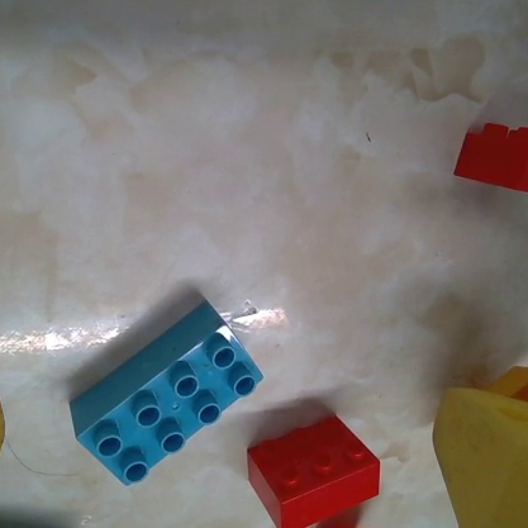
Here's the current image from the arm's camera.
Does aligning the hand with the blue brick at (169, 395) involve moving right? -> Nope
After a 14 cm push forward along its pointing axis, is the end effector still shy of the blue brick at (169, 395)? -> Nope
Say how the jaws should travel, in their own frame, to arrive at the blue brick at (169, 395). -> Left: 1.8 cm / down: 5.7 cm / forward: 6.2 cm
